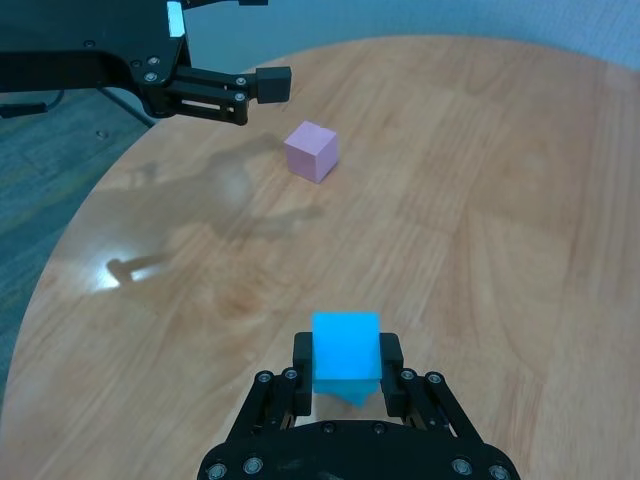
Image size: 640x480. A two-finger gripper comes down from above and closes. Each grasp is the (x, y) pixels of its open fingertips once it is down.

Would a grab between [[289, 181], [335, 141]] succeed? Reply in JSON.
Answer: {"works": true}

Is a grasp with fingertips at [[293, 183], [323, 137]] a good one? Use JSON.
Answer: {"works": true}

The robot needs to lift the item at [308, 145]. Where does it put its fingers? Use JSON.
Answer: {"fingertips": [[272, 171], [348, 146]]}

